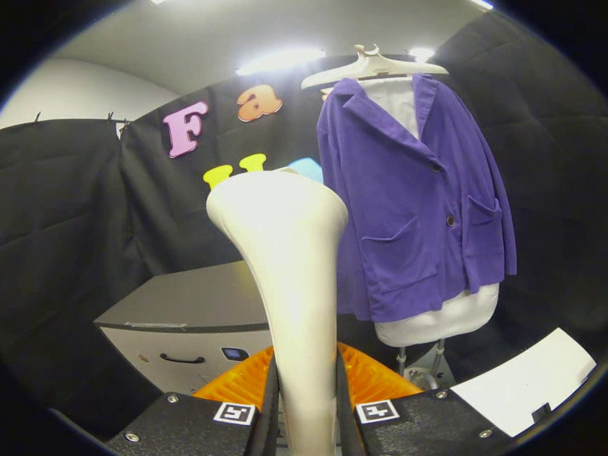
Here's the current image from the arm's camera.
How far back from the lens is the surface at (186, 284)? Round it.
52 centimetres
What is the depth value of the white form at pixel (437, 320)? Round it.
43 centimetres
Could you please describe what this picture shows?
A wide-angle view shows a gripper with orange parts and black-and-white markers at the bottom, a long white object in front of it, and a purple jacket on a white torso form beside a cabinet, against black curtains with colourful letters.
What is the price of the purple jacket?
The price cannot be determined from the photo.
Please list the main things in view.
Purple jacket, white hanger, torso form, long white object, cabinet, colourful letters, black curtains, gripper.
